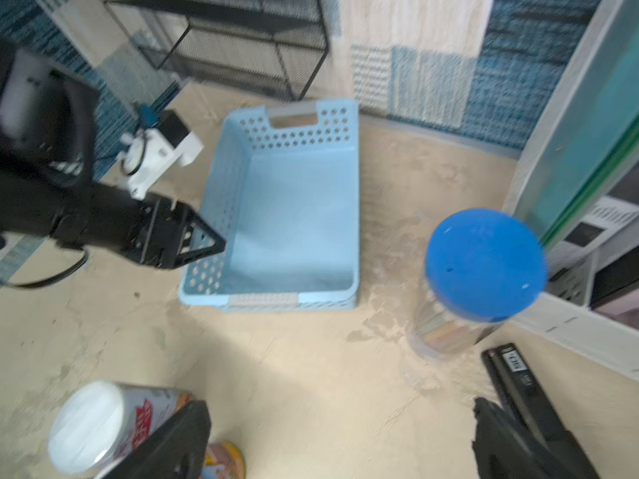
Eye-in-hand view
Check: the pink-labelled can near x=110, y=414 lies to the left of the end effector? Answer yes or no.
yes

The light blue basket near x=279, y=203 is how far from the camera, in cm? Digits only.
47.9

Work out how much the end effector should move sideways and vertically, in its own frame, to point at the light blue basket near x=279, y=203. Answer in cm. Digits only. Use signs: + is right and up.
-10.2, -5.3

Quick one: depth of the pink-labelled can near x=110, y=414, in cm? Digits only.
25.3

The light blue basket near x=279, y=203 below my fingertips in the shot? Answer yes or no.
no

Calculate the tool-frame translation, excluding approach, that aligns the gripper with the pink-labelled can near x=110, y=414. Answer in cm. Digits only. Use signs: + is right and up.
-20.2, -14.1

